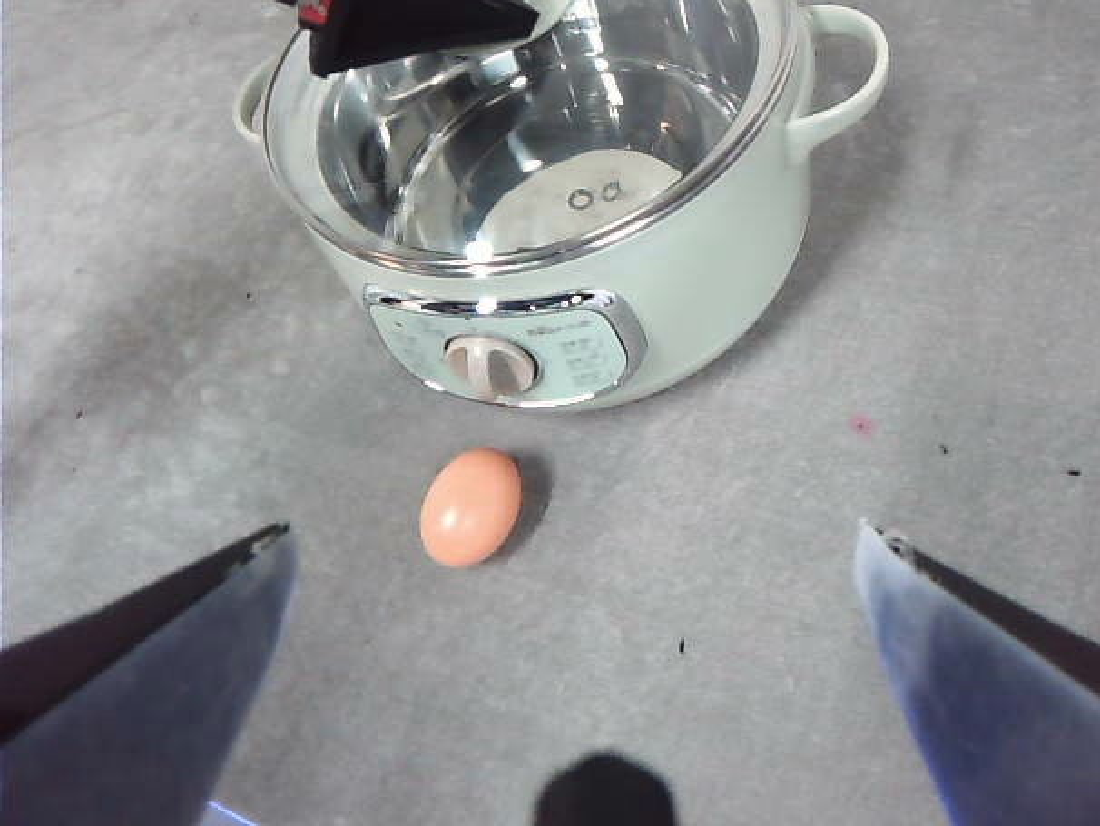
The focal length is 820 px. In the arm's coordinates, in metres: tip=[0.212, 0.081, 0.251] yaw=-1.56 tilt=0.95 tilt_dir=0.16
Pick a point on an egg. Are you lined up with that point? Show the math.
Egg: pixel (469, 509)
Spot straight below the gripper: (707, 764)
Error right in the picture ≈ -0.098 m
Error up in the picture ≈ 0.103 m
Picture right, in the arm's axes = (cos(yaw), sin(yaw)) = (cos(-1.56), sin(-1.56)) = (0.011, -1.000)
Picture up, in the arm's axes = (-sin(yaw), cos(yaw)) = (1.000, 0.011)
Move = error right × picture right + error up × picture up = -0.098 × (0.011, -1.000) + 0.103 × (1.000, 0.011) = (0.102, 0.099) m
Target = tip + move = (0.212, 0.081) + (0.102, 0.099) = (0.314, 0.180) m
Distance to move = √(0.102² + 0.099²) = 0.142 m
Lined up (within 0.02 m)? 0.142 ≥ 0.02, so no
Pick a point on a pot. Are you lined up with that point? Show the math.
Pot: pixel (726, 302)
Spot straight below the gripper: (707, 764)
Error right in the picture ≈ 0.026 m
Error up in the picture ≈ 0.179 m
Picture right, in the arm's axes = (cos(yaw), sin(yaw)) = (cos(-1.56), sin(-1.56)) = (0.011, -1.000)
Picture up, in the arm's axes = (-sin(yaw), cos(yaw)) = (1.000, 0.011)
Move = error right × picture right + error up × picture up = 0.026 × (0.011, -1.000) + 0.179 × (1.000, 0.011) = (0.179, -0.024) m
Target = tip + move = (0.212, 0.081) + (0.179, -0.024) = (0.391, 0.057) m
Distance to move = √(0.179² + (-0.024)²) = 0.181 m
Lined up (within 0.02 m)? 0.181 ≥ 0.02, so no
